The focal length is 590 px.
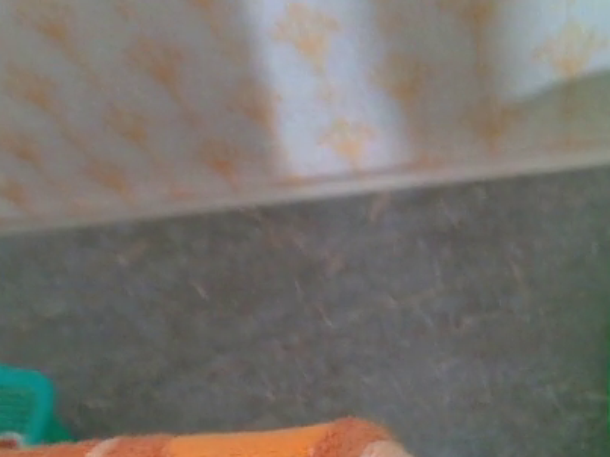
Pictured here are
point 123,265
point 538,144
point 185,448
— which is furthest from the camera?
point 123,265

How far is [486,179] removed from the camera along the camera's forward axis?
1.825 feet

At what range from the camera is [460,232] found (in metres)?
0.530

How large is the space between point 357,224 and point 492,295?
154 millimetres

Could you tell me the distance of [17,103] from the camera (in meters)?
0.629

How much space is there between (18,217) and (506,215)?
58.9 centimetres

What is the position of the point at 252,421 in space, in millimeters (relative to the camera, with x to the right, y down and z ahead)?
(-44, 161, 488)

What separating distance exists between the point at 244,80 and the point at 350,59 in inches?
4.02

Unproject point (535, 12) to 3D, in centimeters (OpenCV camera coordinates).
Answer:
(18.2, -17.0, 46.4)

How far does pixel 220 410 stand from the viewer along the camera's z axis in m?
0.505

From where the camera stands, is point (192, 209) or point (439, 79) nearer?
point (439, 79)

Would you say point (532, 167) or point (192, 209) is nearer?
point (532, 167)

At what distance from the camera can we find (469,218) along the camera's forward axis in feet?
1.756

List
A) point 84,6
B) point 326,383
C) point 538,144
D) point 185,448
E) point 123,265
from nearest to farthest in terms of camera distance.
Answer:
1. point 185,448
2. point 326,383
3. point 84,6
4. point 538,144
5. point 123,265

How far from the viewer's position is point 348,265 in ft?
1.808

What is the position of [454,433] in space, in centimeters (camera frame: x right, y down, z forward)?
(11.2, 15.4, 42.4)

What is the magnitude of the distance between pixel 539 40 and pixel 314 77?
19.6 cm

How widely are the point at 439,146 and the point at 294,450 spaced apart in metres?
0.517

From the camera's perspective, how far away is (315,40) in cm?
51.6

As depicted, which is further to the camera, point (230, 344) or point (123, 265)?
point (123, 265)

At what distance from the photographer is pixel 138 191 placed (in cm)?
71.2

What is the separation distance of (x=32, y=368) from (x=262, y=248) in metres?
0.260

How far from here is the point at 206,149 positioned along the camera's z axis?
0.640 m
